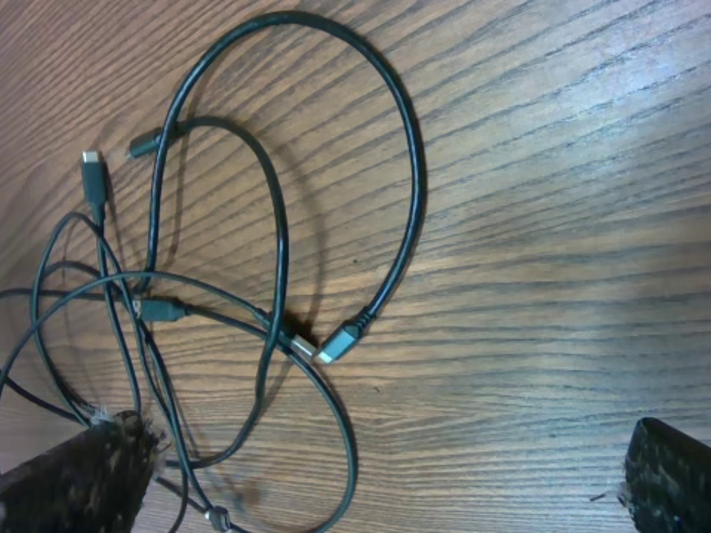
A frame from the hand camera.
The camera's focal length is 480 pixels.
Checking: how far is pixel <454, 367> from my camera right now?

Maybe 205 millimetres.

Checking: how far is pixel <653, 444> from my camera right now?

Maybe 81 millimetres.

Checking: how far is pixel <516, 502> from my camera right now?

Maybe 205 millimetres.

